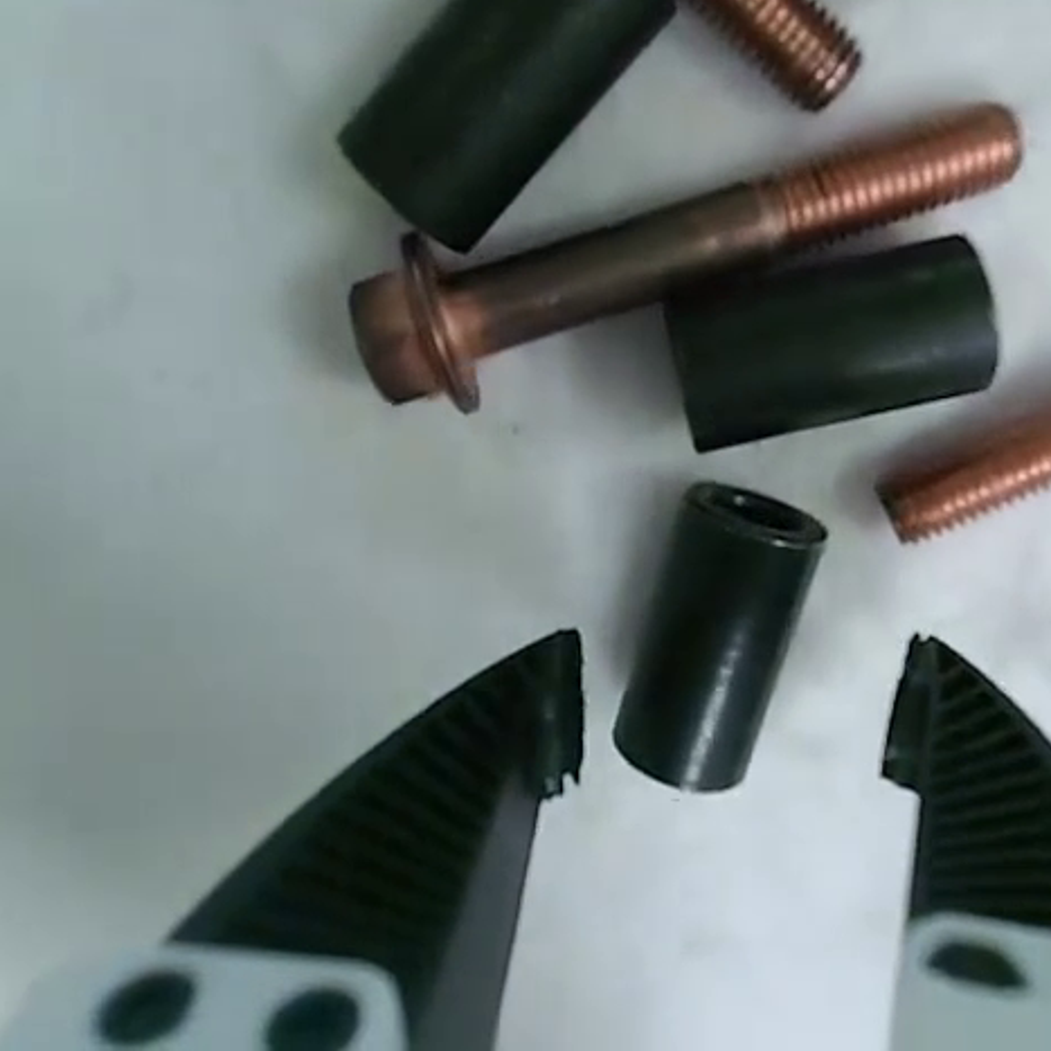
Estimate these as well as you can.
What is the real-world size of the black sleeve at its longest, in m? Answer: 0.039 m
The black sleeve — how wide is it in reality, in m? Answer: 0.018 m
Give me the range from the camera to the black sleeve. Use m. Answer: 0.126 m
